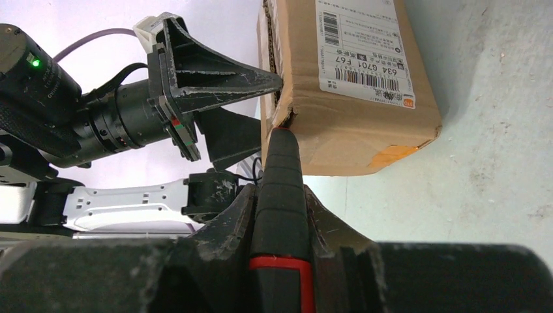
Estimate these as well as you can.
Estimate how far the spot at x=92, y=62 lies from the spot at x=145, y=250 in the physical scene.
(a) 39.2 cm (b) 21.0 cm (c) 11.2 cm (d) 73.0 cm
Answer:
(d) 73.0 cm
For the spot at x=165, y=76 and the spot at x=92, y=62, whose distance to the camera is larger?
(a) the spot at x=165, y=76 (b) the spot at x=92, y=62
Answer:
(b) the spot at x=92, y=62
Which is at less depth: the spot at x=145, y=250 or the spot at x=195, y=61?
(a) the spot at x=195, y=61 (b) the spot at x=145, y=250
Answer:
(b) the spot at x=145, y=250
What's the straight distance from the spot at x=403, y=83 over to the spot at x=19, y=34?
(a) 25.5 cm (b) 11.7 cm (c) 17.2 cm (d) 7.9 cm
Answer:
(a) 25.5 cm
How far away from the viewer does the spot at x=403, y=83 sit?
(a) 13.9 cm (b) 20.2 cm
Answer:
(b) 20.2 cm
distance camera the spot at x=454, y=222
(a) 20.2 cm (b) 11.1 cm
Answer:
(a) 20.2 cm
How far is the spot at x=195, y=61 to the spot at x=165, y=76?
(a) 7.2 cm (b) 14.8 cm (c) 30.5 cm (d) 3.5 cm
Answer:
(d) 3.5 cm
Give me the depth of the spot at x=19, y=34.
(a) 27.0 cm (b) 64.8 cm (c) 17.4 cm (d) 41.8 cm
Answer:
(c) 17.4 cm
